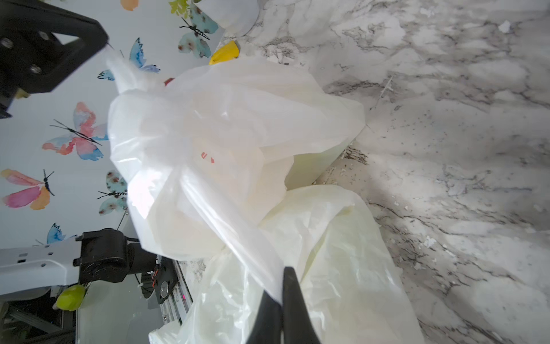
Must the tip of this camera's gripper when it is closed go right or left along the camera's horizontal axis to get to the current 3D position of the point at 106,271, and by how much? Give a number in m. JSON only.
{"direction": "left", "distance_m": 0.329}

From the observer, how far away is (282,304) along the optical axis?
73 millimetres

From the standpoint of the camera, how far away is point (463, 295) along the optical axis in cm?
17.3

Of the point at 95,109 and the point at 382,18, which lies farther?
the point at 95,109

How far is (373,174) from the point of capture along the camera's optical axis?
0.786 feet

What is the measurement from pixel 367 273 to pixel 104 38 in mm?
287

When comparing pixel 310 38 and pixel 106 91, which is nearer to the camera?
pixel 310 38

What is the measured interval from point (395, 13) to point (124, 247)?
2.041 feet

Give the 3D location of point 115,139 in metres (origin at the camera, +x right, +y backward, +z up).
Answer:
(-0.092, -0.110, 0.017)

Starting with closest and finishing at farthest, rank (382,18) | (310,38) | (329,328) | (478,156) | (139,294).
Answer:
(329,328), (478,156), (382,18), (310,38), (139,294)

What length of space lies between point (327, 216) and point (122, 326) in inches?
25.64

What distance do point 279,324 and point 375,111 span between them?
263mm

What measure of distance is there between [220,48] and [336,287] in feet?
2.01

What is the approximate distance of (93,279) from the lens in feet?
1.18

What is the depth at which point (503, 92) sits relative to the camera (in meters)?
0.19

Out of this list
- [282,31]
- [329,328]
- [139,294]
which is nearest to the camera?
[329,328]

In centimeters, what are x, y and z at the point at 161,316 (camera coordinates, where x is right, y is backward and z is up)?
(-24.9, -41.6, -29.5)

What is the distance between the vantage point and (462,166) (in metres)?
0.19

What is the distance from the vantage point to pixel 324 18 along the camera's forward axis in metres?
0.35

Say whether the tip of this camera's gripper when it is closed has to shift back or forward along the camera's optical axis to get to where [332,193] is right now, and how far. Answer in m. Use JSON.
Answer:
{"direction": "forward", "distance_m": 0.103}

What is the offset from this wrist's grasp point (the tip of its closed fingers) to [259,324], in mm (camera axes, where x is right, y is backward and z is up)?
(-6, 32, 4)

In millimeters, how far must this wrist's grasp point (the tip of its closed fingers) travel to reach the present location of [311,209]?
93

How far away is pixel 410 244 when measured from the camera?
0.20 metres

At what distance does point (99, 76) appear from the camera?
0.50 meters

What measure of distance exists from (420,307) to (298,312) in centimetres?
19.5

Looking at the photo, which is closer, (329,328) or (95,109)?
(329,328)

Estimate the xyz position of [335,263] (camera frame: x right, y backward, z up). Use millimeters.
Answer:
(51, -165, -74)
